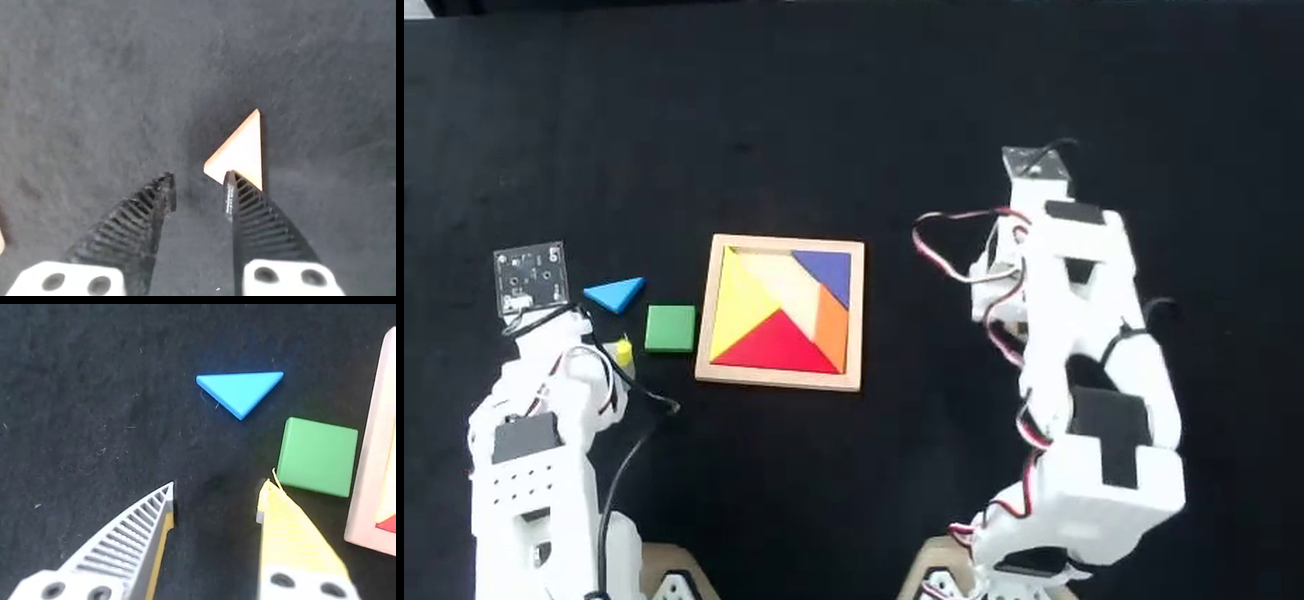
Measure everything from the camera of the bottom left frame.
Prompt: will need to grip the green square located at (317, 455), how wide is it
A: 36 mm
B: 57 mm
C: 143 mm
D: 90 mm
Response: A

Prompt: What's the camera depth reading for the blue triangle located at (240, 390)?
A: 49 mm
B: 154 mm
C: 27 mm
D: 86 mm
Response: B

